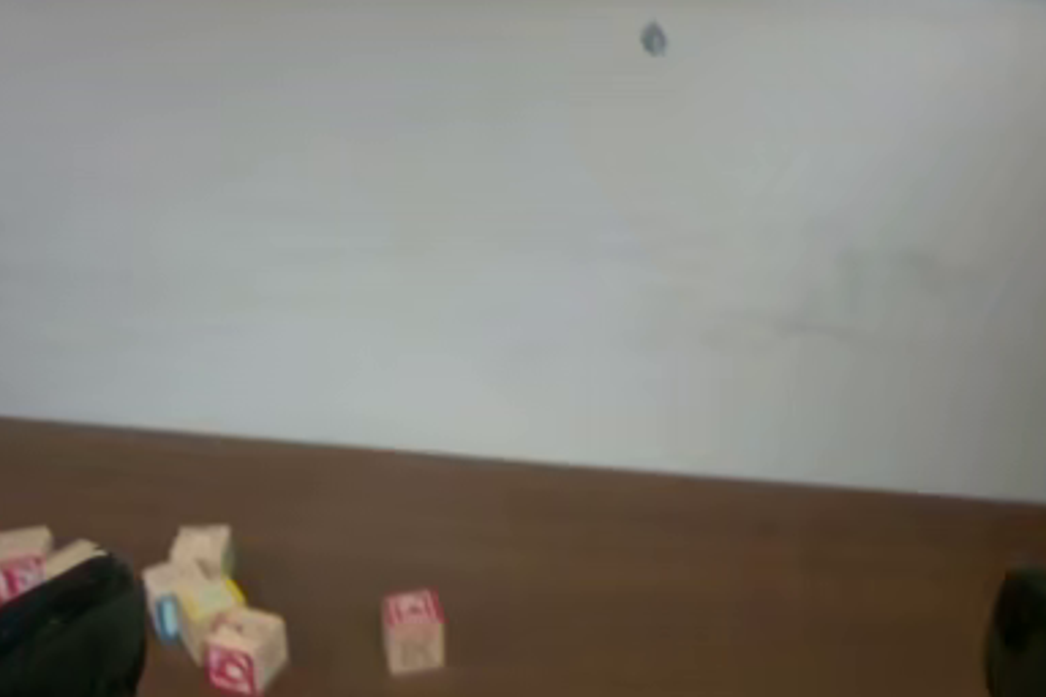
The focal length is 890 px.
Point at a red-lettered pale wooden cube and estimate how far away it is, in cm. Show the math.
Pixel: (415, 630)
Opposite edges: (414, 592), (414, 671)
Size in pixels = 671 - 592 = 79 px
Physical size ≈ 4.2 cm
Distance = focal length * physical size / size in pixels = 890 * 4.2 / 79 = 47.3 cm
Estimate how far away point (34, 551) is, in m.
0.53
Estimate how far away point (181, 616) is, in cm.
49.6
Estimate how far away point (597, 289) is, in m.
0.67
